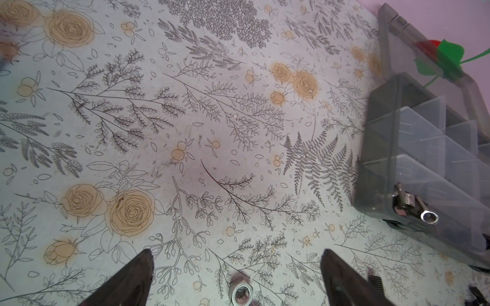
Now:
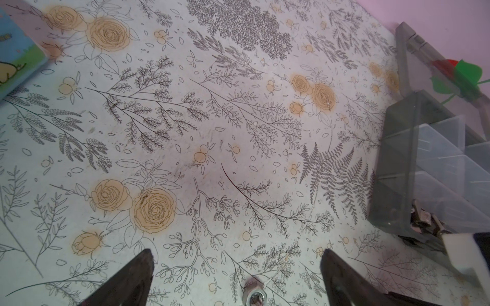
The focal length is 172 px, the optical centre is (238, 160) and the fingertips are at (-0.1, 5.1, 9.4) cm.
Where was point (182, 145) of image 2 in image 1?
[158, 143]
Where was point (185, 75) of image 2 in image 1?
[157, 69]
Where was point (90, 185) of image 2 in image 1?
[60, 192]
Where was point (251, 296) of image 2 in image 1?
[238, 290]
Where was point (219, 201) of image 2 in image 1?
[200, 199]
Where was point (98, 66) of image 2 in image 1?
[60, 64]
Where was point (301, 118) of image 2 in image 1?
[283, 108]
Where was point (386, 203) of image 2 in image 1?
[371, 188]
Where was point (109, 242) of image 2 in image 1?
[84, 248]
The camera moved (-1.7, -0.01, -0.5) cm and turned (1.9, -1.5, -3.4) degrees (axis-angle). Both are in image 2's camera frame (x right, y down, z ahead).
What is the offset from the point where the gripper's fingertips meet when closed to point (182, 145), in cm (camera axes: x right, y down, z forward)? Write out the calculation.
Same point in image 1: (158, 143)
Lens distortion: small
With the camera's turn undone = (158, 143) rotated by (-1.9, 1.5, 3.4) degrees = (165, 144)
Disparity in x = 165 - 182 = -17 px
Pixels from centre = 165 - 238 = -73 px
Depth = (focal length × move right - pixels from centre × move ahead) / disparity = (172 × (-1.7) - (-73) × (-0.5)) / (-17) = (-292.4 - 36.5) / (-17) = -328.9 / (-17) = 19.3 cm
Right of the camera ≈ -6.2 cm
Down from the camera ≈ -1.5 cm
From the fingertips = (right, down, depth) - fingertips = (-6.2, -1.5, 19.3) - (-0.1, 5.1, 9.4) = (-6.1, -6.6, 9.9) cm
Between the fingers? no
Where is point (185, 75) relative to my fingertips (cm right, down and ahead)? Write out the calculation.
Same point in image 1: (157, 69)
Lens distortion: small
With the camera's turn undone = (157, 69) rotated by (-1.9, 1.5, 3.4) degrees = (169, 73)
Disparity in x = 169 - 185 = -16 px
Pixels from centre = 169 - 238 = -69 px
Depth = (focal length × move right - pixels from centre × move ahead) / disparity = (172 × (-1.7) - (-69) × (-0.5)) / (-16) = (-292.4 - 34.5) / (-16) = -326.9 / (-16) = 20.4 cm
Right of the camera ≈ -6.3 cm
Down from the camera ≈ -9.4 cm
From the fingertips = (right, down, depth) - fingertips = (-6.3, -9.4, 20.4) - (-0.1, 5.1, 9.4) = (-6.2, -14.5, 11.0) cm
Between the fingers? no
